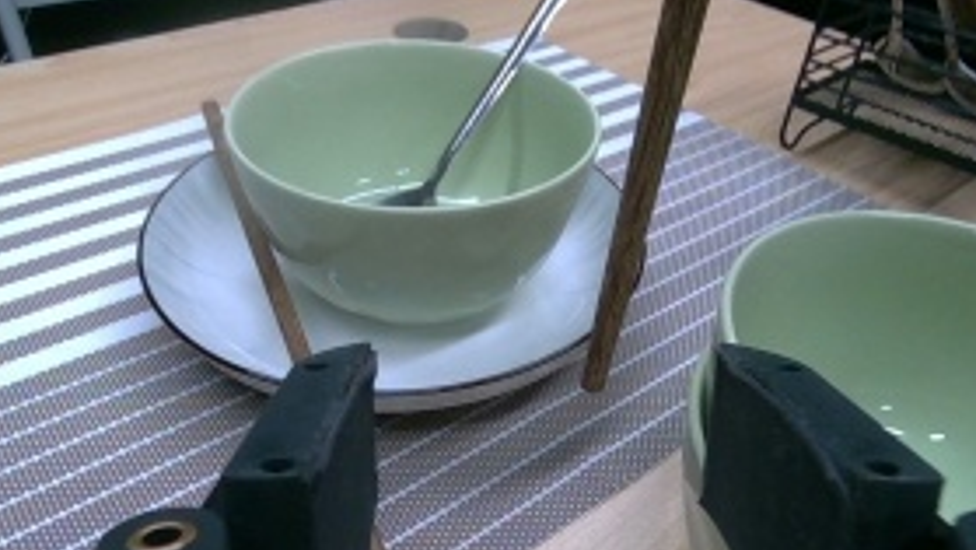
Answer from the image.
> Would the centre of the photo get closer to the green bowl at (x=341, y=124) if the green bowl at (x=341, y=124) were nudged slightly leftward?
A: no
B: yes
A: no
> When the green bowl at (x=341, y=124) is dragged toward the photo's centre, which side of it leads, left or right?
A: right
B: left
A: right
